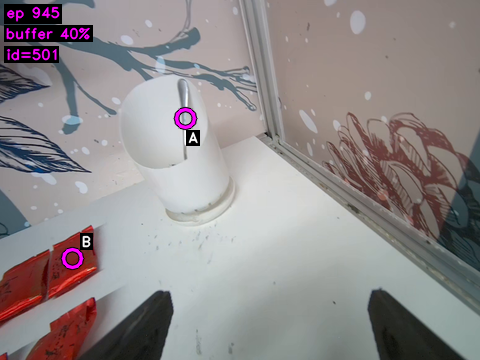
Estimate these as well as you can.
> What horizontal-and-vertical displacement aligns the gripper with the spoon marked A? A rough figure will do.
Left: 130 millimetres, up: 27 millimetres
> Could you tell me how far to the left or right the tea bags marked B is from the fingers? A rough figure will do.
Left: 281 millimetres
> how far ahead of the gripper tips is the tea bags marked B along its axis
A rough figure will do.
About 156 millimetres
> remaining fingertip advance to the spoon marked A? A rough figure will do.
About 264 millimetres
